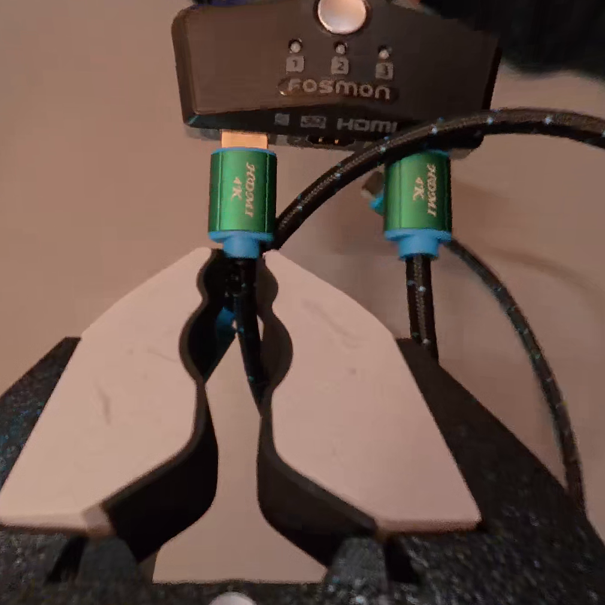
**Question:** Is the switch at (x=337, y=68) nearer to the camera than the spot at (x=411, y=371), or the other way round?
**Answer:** the spot at (x=411, y=371)

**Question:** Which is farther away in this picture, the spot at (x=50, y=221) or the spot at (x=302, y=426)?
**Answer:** the spot at (x=50, y=221)

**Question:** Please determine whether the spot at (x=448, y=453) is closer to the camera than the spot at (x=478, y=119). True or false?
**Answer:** true

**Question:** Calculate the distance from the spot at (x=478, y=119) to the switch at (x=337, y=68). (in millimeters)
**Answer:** 39 millimetres

